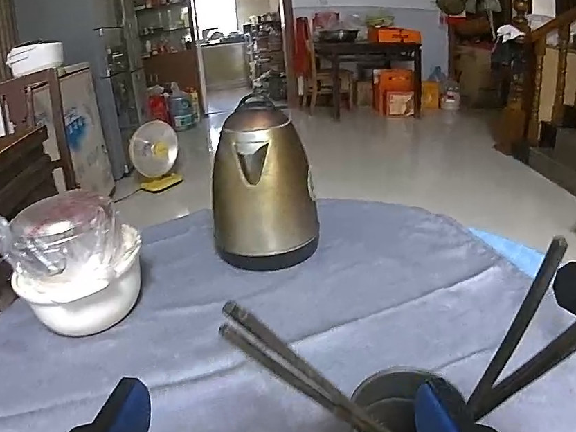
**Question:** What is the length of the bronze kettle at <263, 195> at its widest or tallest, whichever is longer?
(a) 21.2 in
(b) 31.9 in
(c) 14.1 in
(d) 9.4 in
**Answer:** (d)

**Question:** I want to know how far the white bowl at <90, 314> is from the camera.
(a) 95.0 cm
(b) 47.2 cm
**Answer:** (b)

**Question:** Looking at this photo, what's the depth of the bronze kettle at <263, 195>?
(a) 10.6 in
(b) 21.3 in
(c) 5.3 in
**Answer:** (b)

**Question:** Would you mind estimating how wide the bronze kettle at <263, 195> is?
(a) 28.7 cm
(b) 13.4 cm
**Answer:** (b)

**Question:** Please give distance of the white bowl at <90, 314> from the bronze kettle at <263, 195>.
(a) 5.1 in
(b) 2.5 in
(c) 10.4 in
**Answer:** (c)

